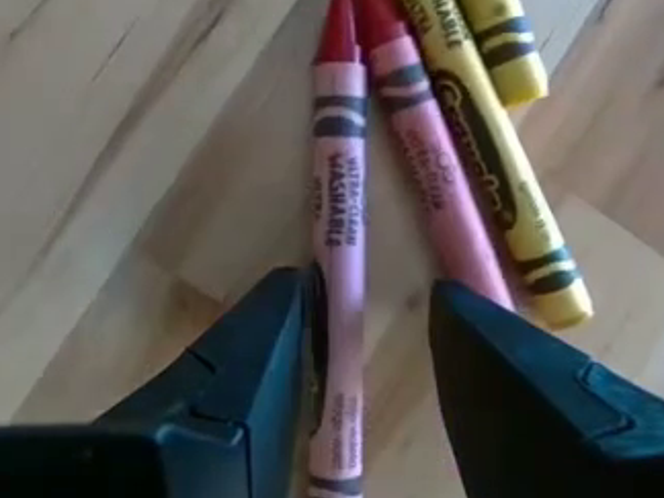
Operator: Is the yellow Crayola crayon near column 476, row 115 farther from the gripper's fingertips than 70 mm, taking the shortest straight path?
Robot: no
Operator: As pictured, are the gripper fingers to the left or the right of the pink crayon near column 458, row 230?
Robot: left
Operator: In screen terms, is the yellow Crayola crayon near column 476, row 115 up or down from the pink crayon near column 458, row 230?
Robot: up
